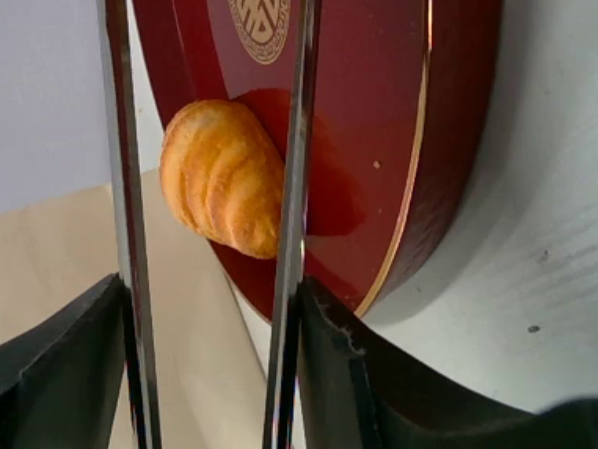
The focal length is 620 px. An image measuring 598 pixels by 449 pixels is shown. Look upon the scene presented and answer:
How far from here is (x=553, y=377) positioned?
164mm

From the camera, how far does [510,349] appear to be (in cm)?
17.6

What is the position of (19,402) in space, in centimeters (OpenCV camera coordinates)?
(-3.5, 2.2, 7.3)

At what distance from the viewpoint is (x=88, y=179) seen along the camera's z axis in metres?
0.865

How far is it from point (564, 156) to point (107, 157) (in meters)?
0.766

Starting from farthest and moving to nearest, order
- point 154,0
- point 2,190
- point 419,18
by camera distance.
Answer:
point 2,190
point 154,0
point 419,18

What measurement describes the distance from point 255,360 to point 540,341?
28.1 cm

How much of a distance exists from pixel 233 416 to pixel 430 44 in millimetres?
327

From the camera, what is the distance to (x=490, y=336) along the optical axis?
183 mm

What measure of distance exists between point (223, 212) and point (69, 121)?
20.63 inches

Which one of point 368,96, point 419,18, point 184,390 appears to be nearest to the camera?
point 419,18

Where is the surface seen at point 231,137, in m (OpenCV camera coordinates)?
(-0.032, -0.040, 0.283)

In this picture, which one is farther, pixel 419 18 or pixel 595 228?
pixel 419 18

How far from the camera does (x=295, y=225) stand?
141mm

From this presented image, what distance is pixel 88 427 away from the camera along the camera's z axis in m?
0.106

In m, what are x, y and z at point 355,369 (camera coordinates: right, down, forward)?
(0.008, 0.021, 0.090)

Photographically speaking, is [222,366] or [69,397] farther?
[222,366]

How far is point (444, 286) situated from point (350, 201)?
0.051m

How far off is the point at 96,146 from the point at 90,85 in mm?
136

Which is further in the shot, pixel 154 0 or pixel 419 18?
pixel 154 0

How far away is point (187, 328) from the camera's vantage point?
1.376 ft

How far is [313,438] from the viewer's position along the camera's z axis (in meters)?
0.118

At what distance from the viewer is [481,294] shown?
0.182 m
